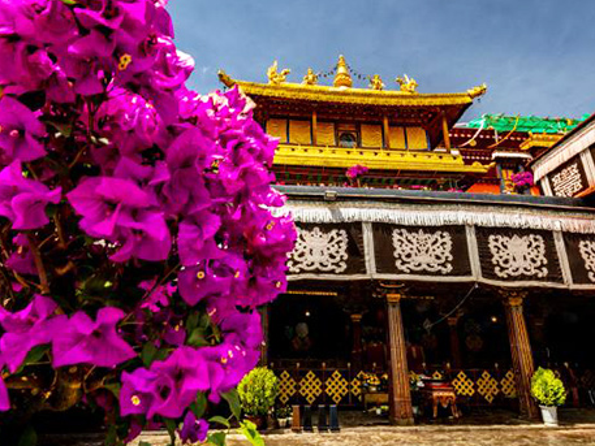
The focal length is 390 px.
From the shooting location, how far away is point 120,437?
1.10 metres

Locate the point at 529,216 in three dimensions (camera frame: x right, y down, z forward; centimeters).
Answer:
(554, -16, 916)

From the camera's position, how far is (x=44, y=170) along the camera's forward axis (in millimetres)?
935

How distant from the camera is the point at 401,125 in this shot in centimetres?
1763

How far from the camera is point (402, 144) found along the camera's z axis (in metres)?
17.3

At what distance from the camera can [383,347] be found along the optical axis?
1432cm

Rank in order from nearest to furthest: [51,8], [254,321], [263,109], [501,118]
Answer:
[51,8], [254,321], [263,109], [501,118]

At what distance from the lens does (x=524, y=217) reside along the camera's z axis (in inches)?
359

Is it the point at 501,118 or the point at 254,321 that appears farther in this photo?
the point at 501,118

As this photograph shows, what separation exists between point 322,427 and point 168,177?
8.38 m

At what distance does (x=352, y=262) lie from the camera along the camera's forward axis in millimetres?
8457

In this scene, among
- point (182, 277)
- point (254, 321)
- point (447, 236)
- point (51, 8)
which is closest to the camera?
point (51, 8)

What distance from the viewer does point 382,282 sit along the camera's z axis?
8722mm

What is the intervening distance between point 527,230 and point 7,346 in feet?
33.6

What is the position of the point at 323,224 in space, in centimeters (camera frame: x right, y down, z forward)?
(59, 2, 861)

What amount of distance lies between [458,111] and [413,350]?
10623 mm

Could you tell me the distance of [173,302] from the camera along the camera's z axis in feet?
3.82

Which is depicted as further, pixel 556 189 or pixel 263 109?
pixel 263 109

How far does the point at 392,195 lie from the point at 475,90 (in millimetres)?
11014

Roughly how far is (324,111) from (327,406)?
38.3 ft

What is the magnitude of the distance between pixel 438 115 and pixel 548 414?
12.8 m

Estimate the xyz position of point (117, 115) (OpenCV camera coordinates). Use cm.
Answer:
(-44, -27, 98)

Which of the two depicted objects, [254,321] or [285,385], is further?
[285,385]
